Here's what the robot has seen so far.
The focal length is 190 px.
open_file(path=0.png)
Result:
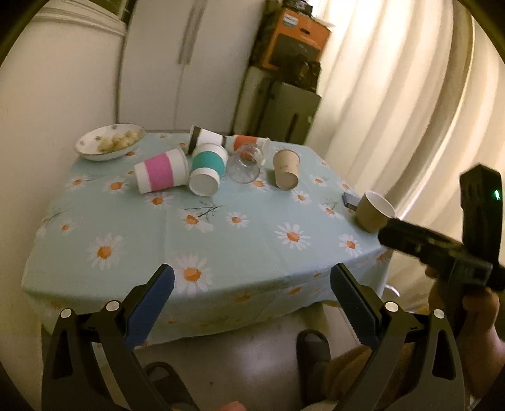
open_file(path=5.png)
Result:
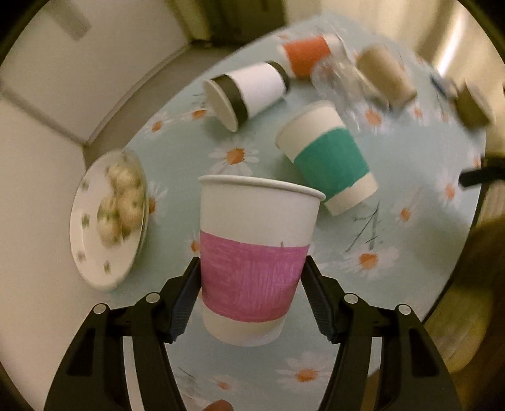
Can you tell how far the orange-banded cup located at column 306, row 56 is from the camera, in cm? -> 18.9 cm
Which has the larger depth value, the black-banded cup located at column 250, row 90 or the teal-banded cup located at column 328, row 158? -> the black-banded cup
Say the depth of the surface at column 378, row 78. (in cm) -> 18.3 cm
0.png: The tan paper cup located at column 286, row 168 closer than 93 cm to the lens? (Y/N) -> Y
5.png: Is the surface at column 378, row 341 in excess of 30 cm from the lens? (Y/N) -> N
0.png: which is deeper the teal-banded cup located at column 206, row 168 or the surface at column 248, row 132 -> the surface at column 248, row 132
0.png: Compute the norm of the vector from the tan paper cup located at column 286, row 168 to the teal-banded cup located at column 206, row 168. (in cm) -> 17.9 cm
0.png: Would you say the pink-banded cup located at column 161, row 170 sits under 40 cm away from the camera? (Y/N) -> Y
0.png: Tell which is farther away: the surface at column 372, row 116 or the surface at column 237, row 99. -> the surface at column 237, row 99
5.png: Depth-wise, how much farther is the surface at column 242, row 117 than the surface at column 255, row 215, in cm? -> 11.8 cm
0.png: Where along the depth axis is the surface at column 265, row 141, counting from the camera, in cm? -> 46.0 cm
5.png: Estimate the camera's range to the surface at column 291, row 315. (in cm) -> 18.1 cm
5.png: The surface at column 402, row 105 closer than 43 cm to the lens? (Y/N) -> Y
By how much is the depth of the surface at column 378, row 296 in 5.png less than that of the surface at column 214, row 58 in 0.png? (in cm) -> 97.8 cm
